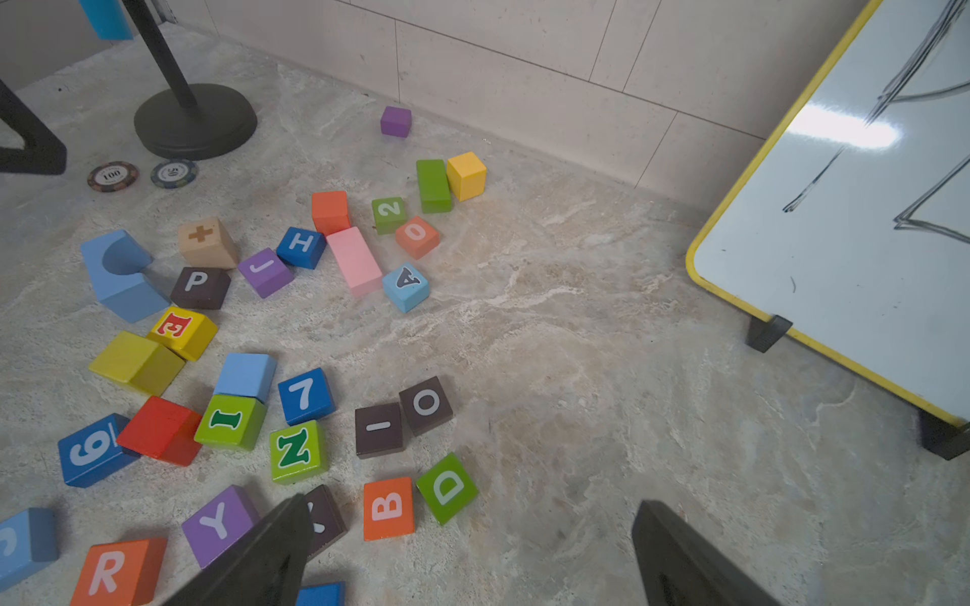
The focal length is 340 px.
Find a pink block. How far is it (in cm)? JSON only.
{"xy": [355, 259], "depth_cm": 30.2}
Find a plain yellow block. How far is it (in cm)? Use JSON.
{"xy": [136, 362], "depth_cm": 22.7}
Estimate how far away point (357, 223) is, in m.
0.342
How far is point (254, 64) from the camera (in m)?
0.472
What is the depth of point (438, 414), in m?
0.241
